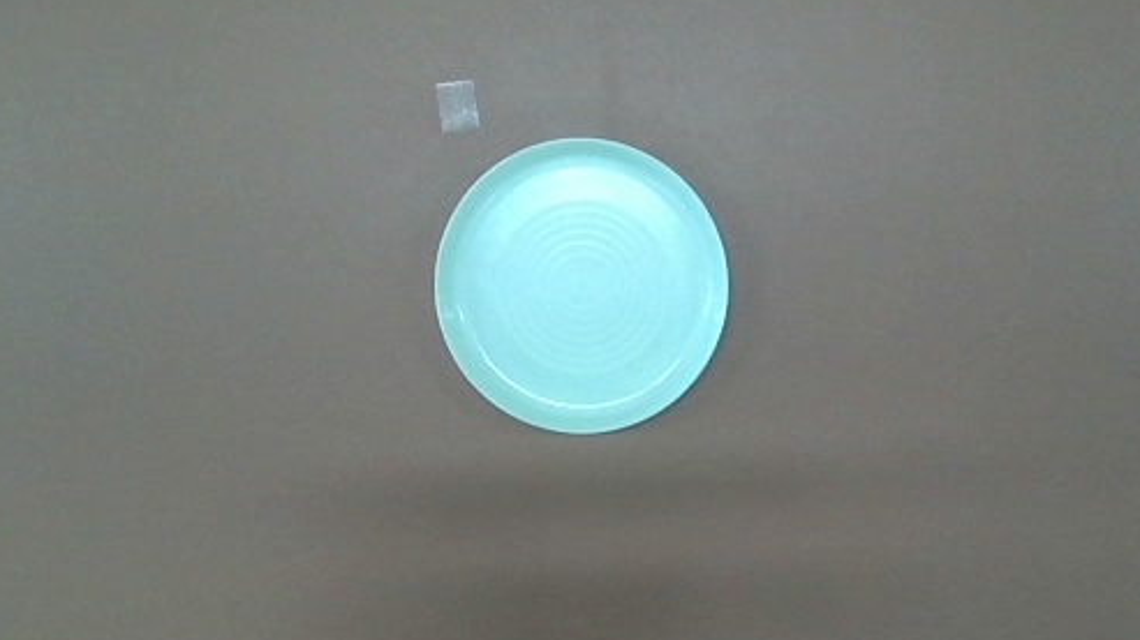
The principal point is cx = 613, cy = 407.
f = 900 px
Question: Relative to the camera, what is the 3D location of the small pale scrap? Give three values in centimeters along the axes x forward, y right, z up.
Answer: (55.9, -9.9, 19.5)

